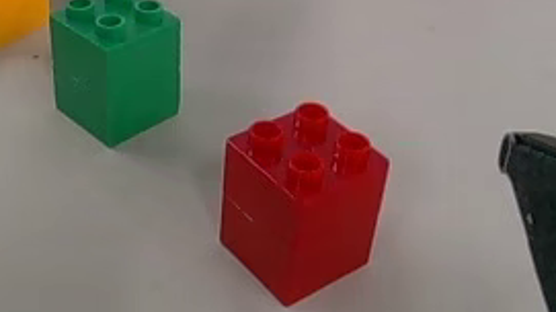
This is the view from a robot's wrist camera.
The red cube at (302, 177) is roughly 0.049 m across.
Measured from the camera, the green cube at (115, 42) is 0.251 m away.
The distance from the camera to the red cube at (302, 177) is 0.192 m.
